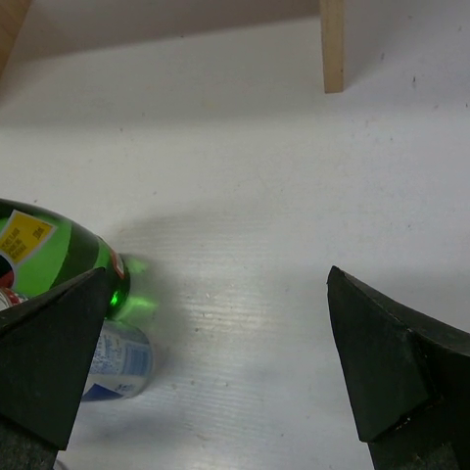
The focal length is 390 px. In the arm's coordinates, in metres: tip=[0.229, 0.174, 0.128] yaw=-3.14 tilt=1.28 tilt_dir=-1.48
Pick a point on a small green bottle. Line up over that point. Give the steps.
Small green bottle: pixel (6, 245)
Spot straight below the gripper: (276, 328)
Gap right in the image ≈ -0.115 m
Gap up in the image ≈ 0.028 m
Image right, in the arm's axes = (cos(yaw), sin(yaw)) = (cos(-3.14), sin(-3.14)) = (-1.000, -0.002)
Image up, in the arm's axes = (-sin(yaw), cos(yaw)) = (0.002, -1.000)
Move = gap right · image right + gap up · image up = -0.115 · (-1.000, -0.002) + 0.028 · (0.002, -1.000) = (0.115, -0.028) m
Target = tip + move = (0.229, 0.174) + (0.115, -0.028) = (0.344, 0.146) m
Distance to move = √(0.115² + (-0.028)²) = 0.118 m
Lined up already (within 0.02 m)? 0.118 ≥ 0.02, so no
